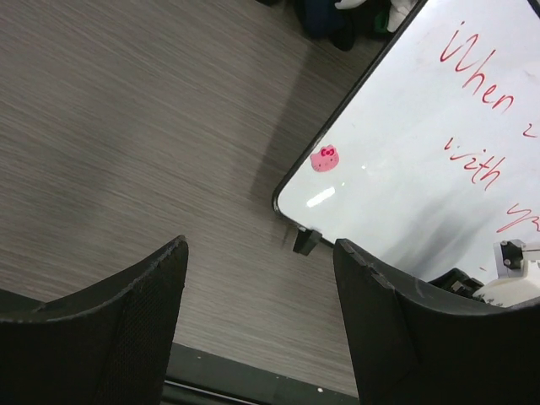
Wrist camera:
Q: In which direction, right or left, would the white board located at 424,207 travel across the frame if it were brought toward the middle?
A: left
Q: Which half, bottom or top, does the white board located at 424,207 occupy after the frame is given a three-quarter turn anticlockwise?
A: bottom
